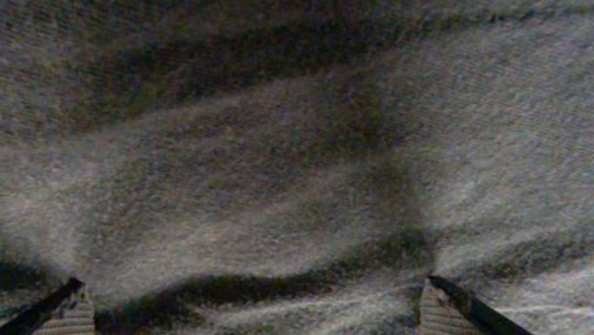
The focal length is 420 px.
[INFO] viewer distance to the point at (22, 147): 0.075 m.
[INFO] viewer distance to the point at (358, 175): 0.089 m.
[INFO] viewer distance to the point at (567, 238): 0.106 m.
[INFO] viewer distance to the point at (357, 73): 0.076 m.
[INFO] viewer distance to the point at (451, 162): 0.090 m.
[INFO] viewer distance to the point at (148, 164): 0.080 m.
